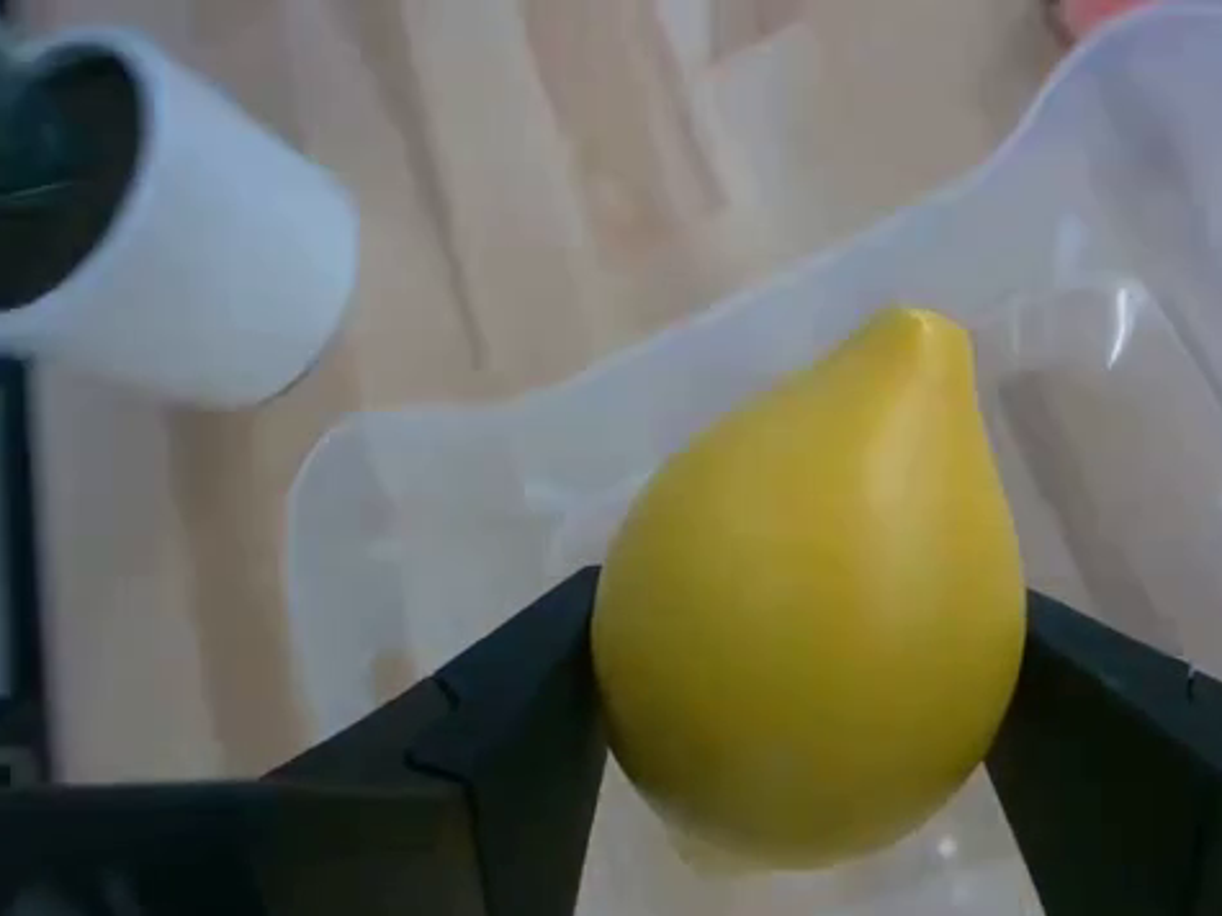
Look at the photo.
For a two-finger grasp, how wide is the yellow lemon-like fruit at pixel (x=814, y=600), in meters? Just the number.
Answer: 0.042
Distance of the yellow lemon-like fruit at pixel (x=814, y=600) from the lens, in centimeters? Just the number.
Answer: 7.2
